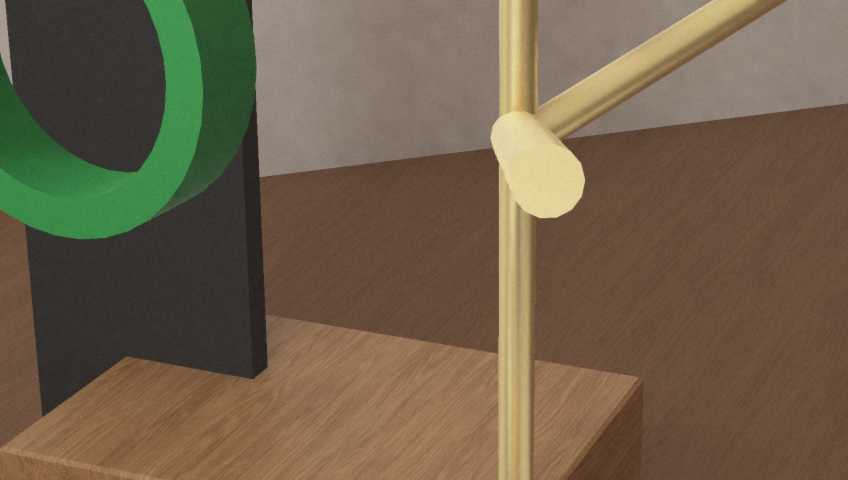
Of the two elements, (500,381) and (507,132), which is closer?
(507,132)

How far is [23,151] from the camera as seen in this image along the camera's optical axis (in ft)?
1.775

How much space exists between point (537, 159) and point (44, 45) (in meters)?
1.735

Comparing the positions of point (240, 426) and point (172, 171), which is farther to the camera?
point (240, 426)

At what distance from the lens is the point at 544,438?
1904mm

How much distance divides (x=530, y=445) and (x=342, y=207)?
2794 mm

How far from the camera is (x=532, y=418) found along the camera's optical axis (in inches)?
18.44

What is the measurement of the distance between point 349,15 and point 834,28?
3.153ft

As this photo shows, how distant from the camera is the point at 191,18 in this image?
0.484m

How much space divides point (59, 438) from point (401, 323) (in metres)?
0.950

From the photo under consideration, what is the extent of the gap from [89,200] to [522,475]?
0.455 ft

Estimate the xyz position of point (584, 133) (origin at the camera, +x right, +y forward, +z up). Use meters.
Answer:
(0.293, 3.594, 0.194)

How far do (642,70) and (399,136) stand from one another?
3.022m

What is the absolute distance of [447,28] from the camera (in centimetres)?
343.1

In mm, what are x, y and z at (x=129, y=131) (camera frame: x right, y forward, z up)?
(-298, 1995, 110)

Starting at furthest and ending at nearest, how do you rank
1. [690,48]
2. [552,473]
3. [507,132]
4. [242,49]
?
[552,473] > [242,49] > [690,48] > [507,132]

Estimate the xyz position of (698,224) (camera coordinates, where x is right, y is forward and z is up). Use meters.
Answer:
(0.441, 3.165, 0.025)

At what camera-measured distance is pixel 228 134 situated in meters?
0.508

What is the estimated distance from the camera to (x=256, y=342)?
2.033 meters

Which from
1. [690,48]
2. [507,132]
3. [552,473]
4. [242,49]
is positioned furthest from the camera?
[552,473]

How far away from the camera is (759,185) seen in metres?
3.336

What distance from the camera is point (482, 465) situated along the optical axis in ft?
6.081
